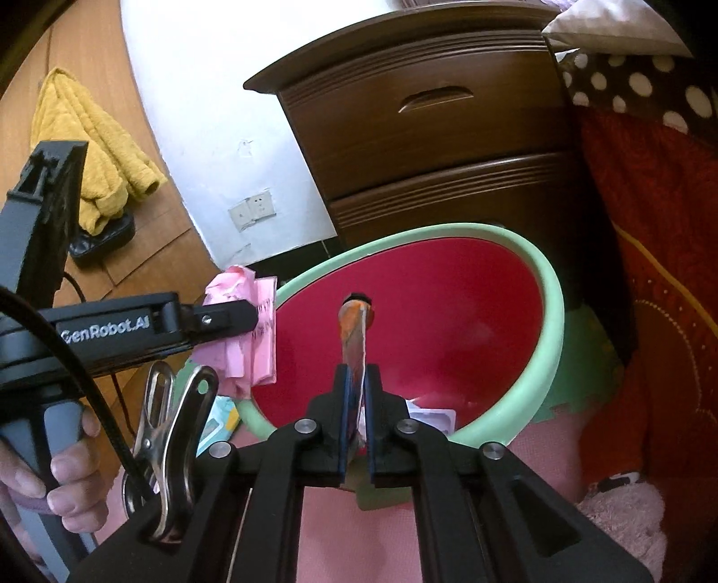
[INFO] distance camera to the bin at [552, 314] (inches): 4.8
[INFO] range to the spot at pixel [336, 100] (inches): 11.5
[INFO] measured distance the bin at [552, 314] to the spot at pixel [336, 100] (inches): 13.6
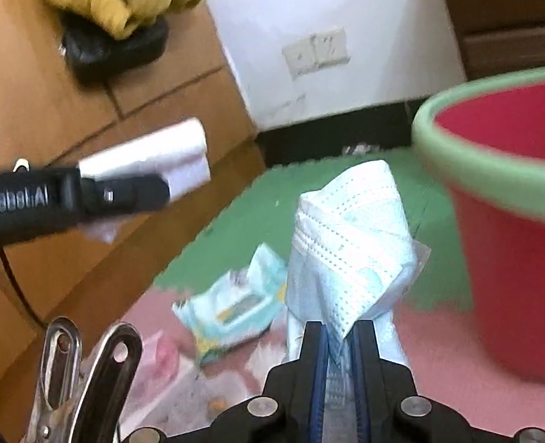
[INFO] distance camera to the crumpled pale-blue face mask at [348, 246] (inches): 5.2
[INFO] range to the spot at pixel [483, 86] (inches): 12.8
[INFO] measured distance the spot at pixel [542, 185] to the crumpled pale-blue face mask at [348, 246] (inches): 4.8
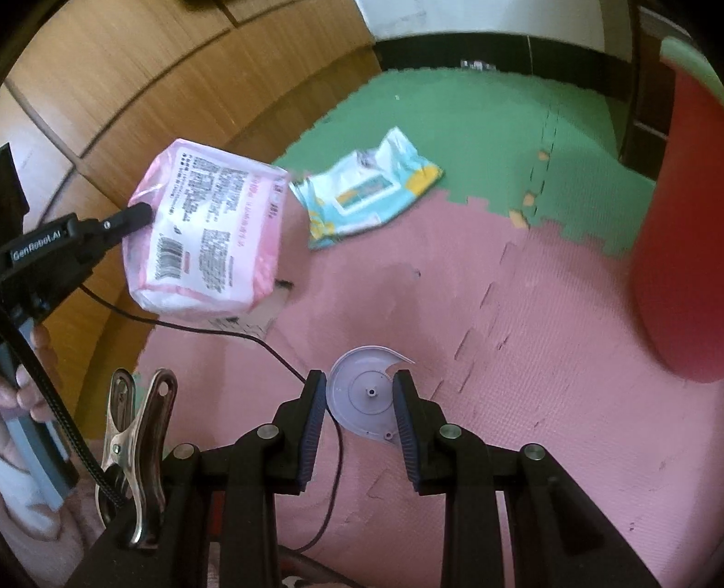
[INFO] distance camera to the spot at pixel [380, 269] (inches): 13.5
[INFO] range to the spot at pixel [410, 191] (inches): 14.2
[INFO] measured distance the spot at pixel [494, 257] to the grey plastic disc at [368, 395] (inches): 9.5
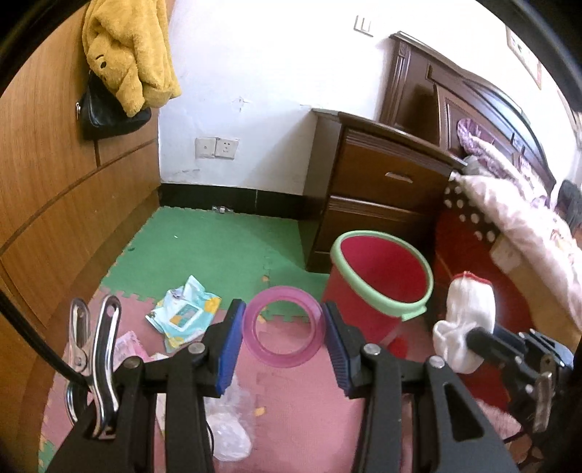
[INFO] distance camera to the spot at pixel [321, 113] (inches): 25.4
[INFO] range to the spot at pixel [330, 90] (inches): 27.7
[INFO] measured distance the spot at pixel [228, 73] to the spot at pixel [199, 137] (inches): 11.7
